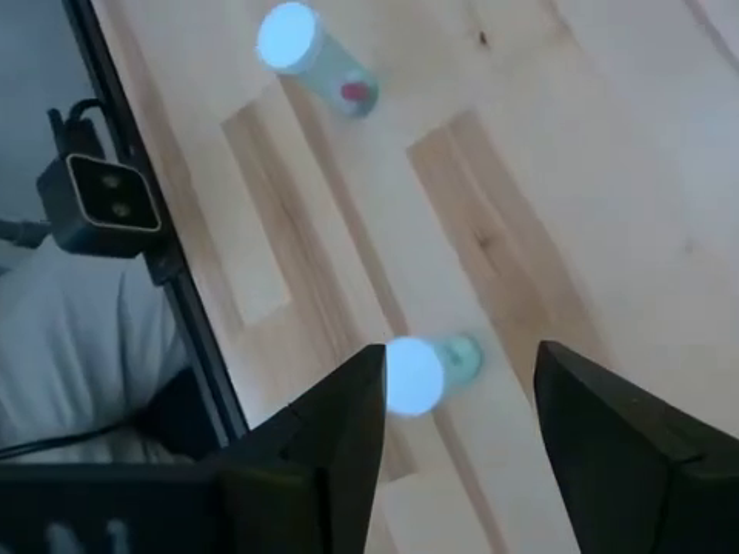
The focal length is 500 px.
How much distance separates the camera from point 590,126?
0.20 meters

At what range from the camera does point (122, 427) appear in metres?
0.68

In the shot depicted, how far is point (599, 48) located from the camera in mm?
201

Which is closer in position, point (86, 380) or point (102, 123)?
point (102, 123)

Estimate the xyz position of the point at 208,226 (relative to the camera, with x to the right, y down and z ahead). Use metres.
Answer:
(-0.090, -0.028, 0.289)

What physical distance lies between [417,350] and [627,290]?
0.09 metres

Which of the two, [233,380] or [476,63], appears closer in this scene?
[476,63]

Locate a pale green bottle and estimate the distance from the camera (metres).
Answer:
(417, 374), 0.167 metres

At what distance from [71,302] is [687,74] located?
63.1 cm

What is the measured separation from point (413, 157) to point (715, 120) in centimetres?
12.6

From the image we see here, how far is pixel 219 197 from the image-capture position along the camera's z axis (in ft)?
0.94

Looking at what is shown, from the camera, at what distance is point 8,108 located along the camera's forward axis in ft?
5.23

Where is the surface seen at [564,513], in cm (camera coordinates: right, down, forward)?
(8.1, 9.8, 19.9)

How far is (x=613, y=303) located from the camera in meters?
0.20

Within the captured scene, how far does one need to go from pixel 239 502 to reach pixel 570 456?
0.210 feet

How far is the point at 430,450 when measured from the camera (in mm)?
226

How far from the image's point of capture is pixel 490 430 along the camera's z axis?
0.21 m

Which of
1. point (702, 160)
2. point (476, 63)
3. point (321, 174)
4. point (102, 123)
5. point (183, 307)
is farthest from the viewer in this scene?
point (102, 123)
